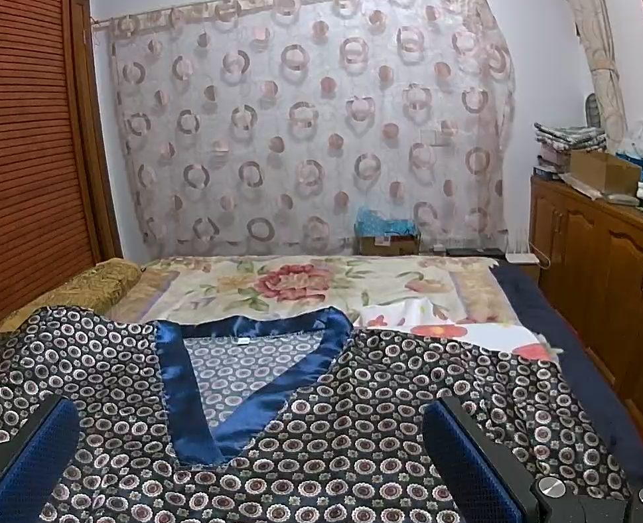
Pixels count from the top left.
The distance from the camera to the circle-patterned curtain located at x=307, y=123 is 1.99 m.
Measured from the camera, the farther of point x=131, y=387 and point x=467, y=147 is point x=467, y=147.
The estimated depth of point x=554, y=5 from the camera is 1.64 m.
Comparing point x=184, y=144 and the blue satin V-neck located at x=201, y=408, the smaller distance from the camera belongs to the blue satin V-neck located at x=201, y=408.
The straight-line distance between the circle-patterned curtain located at x=307, y=123 and the blue satin V-neck located at x=201, y=408 is 1.84 m.
From where the picture was taken, point x=184, y=61 is about 1.91 m away.
Of the pair point x=266, y=97 and point x=531, y=427, the one farther out is point x=266, y=97.
